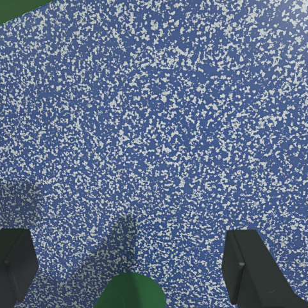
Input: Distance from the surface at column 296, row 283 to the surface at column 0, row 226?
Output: Around 27.3 centimetres.
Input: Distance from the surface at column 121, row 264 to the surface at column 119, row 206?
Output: Around 6.0 centimetres.
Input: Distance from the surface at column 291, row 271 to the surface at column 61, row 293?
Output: Around 21.6 centimetres.
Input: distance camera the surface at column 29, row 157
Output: Around 22.9 centimetres.
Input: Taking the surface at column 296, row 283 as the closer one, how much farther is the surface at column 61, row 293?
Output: 4.3 centimetres behind.
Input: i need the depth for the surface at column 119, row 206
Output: Around 22.9 centimetres.
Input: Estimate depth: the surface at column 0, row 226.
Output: Roughly 25.6 centimetres.
